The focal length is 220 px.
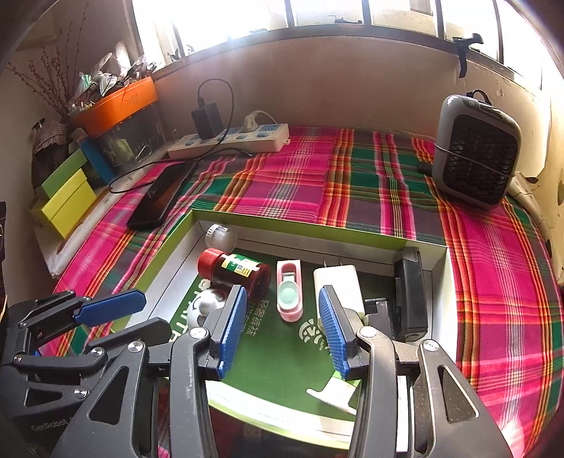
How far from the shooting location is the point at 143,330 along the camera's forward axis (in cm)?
9.4

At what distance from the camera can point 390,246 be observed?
154mm

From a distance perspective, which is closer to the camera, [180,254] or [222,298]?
[222,298]

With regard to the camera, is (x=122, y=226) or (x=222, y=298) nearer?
(x=222, y=298)

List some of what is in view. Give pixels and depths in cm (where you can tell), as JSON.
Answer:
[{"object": "white charger block", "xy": [336, 282]}, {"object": "pink clip-like case", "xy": [290, 290], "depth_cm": 14.8}, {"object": "small grey heater", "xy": [475, 147]}]

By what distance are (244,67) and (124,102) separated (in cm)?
28.7

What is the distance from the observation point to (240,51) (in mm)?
316

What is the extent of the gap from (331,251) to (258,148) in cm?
24.3

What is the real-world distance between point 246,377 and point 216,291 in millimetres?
70

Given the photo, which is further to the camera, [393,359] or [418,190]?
[418,190]

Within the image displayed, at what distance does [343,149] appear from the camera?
0.320m

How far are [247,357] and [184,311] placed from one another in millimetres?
70

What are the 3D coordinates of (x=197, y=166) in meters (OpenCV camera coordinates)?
(-0.148, -0.125, 0.353)

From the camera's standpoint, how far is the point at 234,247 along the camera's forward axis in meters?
0.210

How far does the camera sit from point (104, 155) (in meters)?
0.409

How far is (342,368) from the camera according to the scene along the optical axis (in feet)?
0.225

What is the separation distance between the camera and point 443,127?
0.562 ft

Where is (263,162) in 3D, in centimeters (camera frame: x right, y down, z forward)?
(-2.6, -11.2, 31.4)
